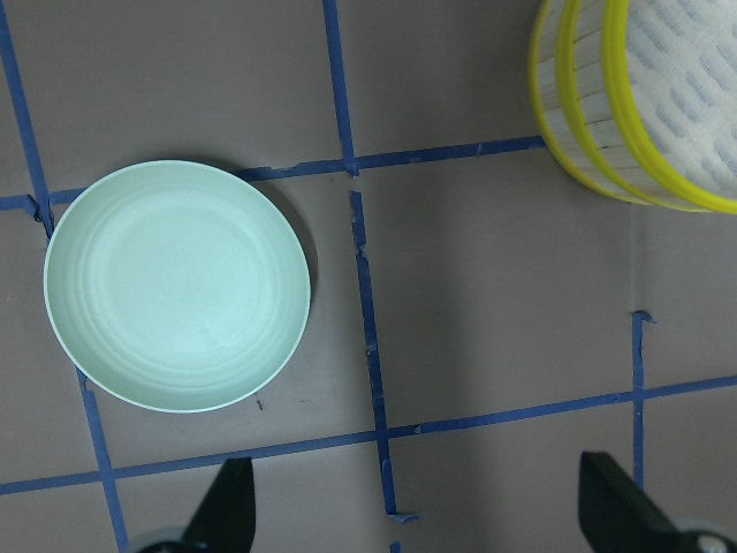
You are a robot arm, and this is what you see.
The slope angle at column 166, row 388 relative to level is 24 degrees.
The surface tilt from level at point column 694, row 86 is 2 degrees.
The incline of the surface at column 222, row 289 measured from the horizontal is 1 degree.
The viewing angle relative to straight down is 13 degrees.
